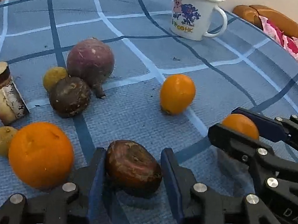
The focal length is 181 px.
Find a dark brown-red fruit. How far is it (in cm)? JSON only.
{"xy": [133, 168], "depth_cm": 10.1}
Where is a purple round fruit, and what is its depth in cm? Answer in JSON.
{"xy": [90, 61], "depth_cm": 15.8}
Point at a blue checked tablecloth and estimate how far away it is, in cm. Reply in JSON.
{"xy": [130, 37], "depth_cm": 28.4}
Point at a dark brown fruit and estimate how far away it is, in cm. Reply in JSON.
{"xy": [69, 97], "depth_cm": 14.7}
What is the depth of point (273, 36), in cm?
154.4
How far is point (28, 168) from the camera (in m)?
0.092
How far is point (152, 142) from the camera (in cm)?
14.9
